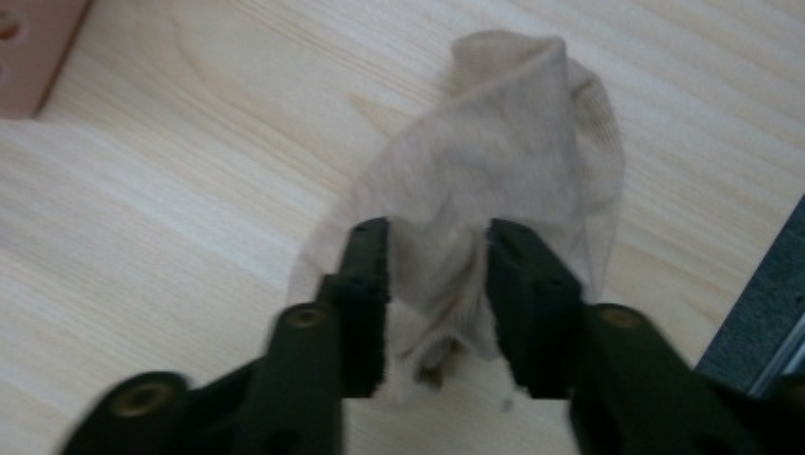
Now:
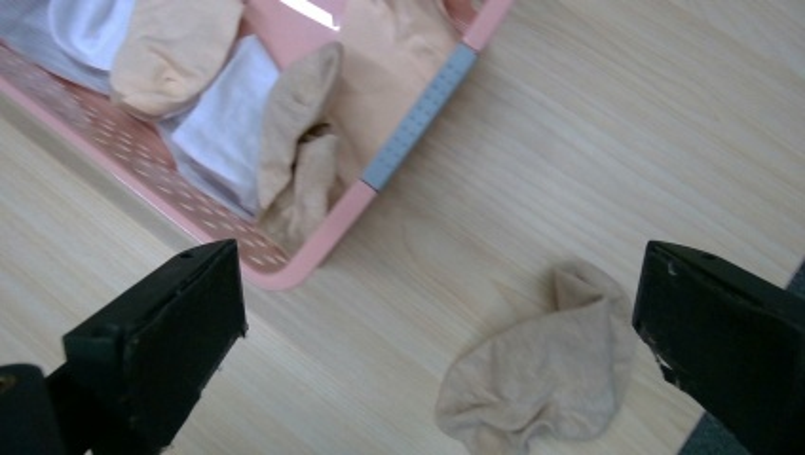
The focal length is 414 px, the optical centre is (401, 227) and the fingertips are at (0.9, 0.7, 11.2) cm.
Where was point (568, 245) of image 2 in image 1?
[484, 7]
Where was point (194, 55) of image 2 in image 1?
out of view
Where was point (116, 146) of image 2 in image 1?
out of view
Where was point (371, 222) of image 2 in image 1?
[114, 20]
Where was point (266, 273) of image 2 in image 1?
out of view
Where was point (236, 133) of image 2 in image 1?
out of view
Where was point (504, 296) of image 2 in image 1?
[373, 123]
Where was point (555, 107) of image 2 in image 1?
out of view
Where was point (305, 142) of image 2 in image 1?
out of view
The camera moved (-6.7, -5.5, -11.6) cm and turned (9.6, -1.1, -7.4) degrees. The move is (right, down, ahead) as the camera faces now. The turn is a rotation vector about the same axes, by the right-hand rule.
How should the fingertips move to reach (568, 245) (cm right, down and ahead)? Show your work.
Same point in image 1: (484, 7)
Lens distortion: small
Without the rotation = (484, 7) rotated by (-9.6, 1.1, 7.4) degrees = (508, 100)
Parallax in y = 100 − 245 = -145 px
Pixels from centre = 100 − 227 = -127 px
Depth = (focal length × move down − pixels from centre × move ahead) / parallax = (414 × (-5.5) − (-127) × (-11.6)) / (-145) = (-2277 − 1473.2) / (-145) = -3750.2 / (-145) = 25.9 cm
Right of the camera = (x − centre x) × depth / focal length = (568 − 401) × 25.9 / 414 = 10.4 cm
Down from the camera = (y − centre y) × depth / focal length = (245 − 227) × 25.9 / 414 = 1.1 cm
From the fingertips = (right, down, depth) − fingertips = (10.4, 1.1, 25.9) − (0.9, 0.7, 11.2) = (9.5, 0.4, 14.7) cm
Would the fingertips close on that exact spot? no
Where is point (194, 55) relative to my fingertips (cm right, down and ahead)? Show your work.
Same point in image 1: out of view, so can't triangulate
Estimated depth ≈ 25.6 cm
Right of the camera = (x − centre x) × depth / focal length = (194 − 401) × 25.6 / 414 = -12.8 cm
Down from the camera = (y − centre y) × depth / focal length = (55 − 227) × 25.6 / 414 = -10.6 cm
From the fingertips = (right, down, depth) − fingertips = (-12.8, -10.6, 25.6) − (0.9, 0.7, 11.2) = (-13.7, -11.3, 14.4) cm
Would the fingertips close on that exact spot? no
